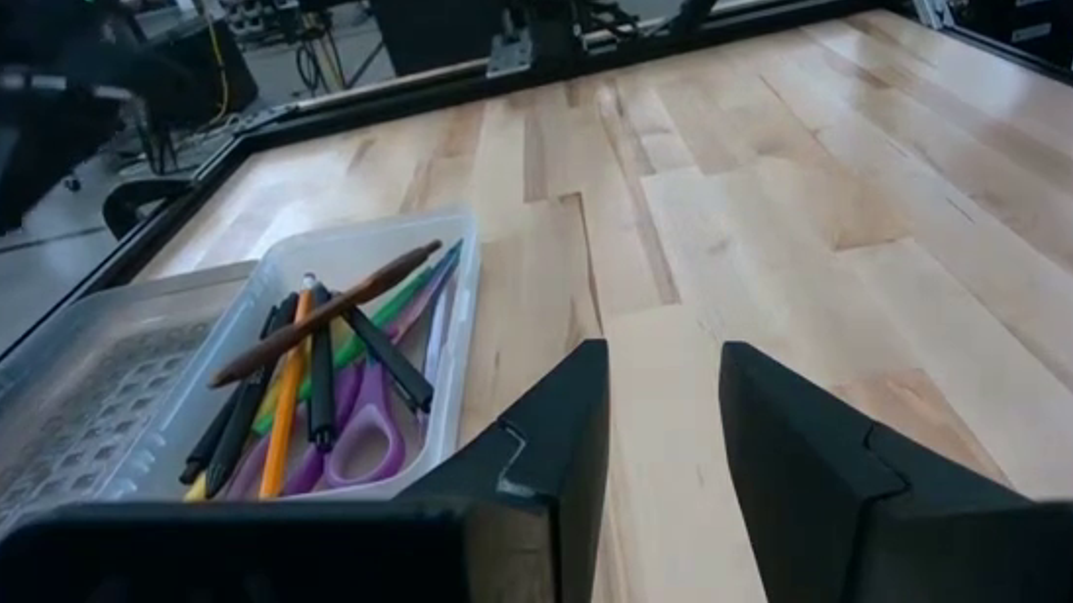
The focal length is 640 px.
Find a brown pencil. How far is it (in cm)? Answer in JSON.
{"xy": [380, 280], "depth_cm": 37.9}
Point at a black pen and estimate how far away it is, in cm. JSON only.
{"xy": [320, 341], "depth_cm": 33.1}
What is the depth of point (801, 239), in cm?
37.1
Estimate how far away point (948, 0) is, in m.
0.693
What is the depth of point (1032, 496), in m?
0.216
